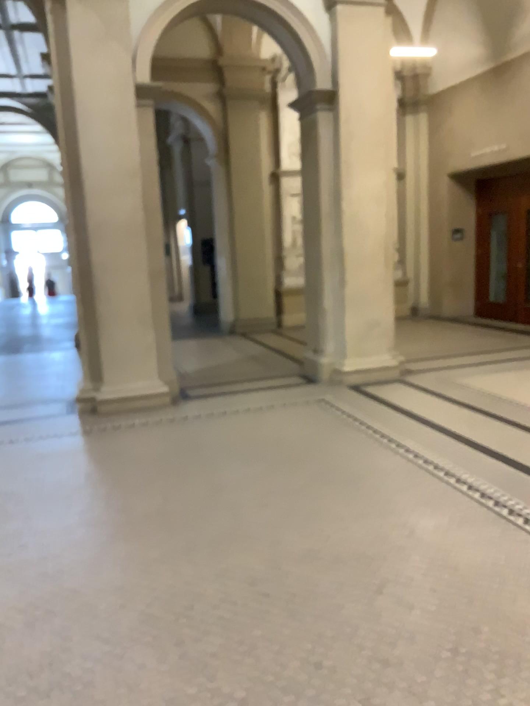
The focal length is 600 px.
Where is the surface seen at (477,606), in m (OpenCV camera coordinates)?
(0.91, 1.12, 2.55)

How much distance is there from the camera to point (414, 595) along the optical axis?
2.65 m

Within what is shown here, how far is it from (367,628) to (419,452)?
6.92 ft

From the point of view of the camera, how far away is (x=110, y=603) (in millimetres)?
2688

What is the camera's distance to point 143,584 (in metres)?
2.83

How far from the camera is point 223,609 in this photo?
8.59ft

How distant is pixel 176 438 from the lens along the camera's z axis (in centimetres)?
495

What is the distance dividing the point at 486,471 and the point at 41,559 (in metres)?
2.78

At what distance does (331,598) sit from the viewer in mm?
2660

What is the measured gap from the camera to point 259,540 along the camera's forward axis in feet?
10.6

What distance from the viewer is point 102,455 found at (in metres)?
4.64

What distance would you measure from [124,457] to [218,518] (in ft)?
4.40

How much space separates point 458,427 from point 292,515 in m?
1.99

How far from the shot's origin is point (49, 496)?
391 cm

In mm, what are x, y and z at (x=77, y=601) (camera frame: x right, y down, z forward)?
(-847, 1163, 2719)

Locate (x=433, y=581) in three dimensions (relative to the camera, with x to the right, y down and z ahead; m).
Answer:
(0.78, 1.09, 2.75)

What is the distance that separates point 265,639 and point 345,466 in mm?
1925
